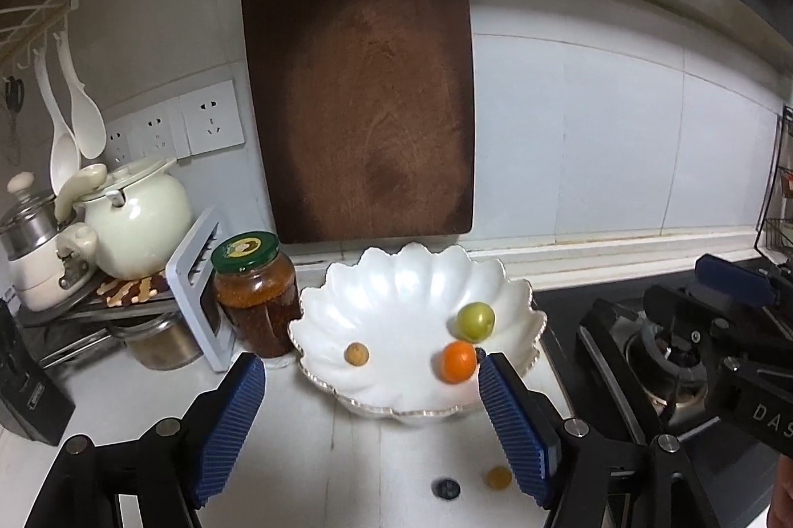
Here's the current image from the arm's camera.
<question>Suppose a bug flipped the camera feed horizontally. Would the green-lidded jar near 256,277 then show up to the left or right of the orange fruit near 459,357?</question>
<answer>right</answer>
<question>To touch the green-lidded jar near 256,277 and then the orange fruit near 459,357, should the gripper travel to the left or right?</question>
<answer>right</answer>
